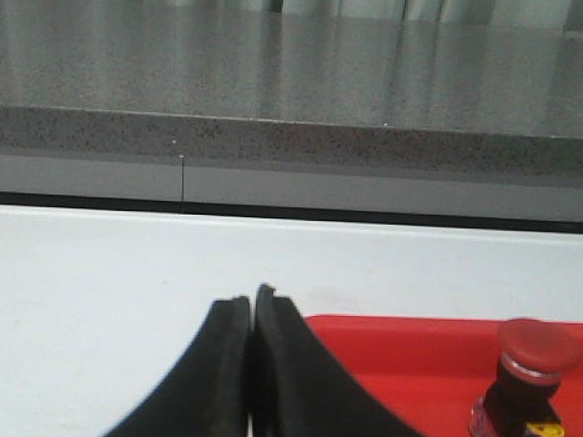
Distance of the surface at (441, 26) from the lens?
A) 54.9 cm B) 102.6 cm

B

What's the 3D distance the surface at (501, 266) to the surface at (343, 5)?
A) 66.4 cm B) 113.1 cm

A

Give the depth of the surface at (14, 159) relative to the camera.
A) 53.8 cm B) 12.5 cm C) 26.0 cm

A

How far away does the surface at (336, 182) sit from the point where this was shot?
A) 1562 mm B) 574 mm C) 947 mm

B

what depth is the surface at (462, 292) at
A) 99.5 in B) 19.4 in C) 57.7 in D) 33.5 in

B

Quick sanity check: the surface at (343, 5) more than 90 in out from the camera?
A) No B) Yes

A

